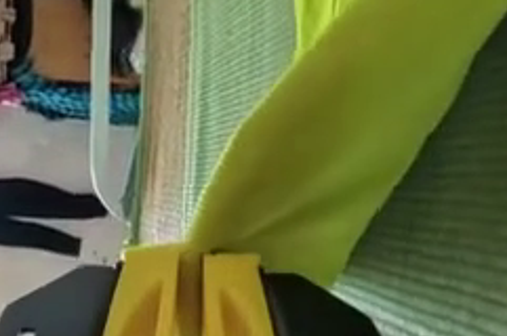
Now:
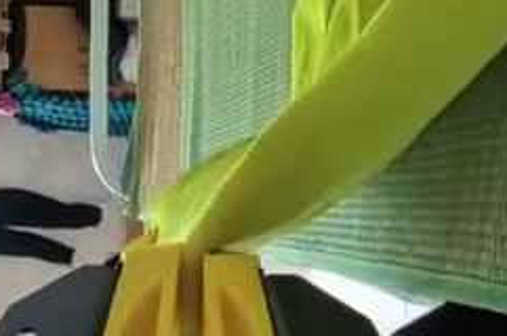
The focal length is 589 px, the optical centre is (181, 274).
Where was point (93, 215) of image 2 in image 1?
[99, 208]
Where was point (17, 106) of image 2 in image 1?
[23, 95]
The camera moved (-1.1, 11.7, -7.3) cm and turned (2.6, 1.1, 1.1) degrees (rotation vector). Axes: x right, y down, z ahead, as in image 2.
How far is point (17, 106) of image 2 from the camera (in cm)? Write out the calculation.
Same point in image 1: (23, 95)
Lens distortion: too large to triangulate
Depth: about 279.3 cm
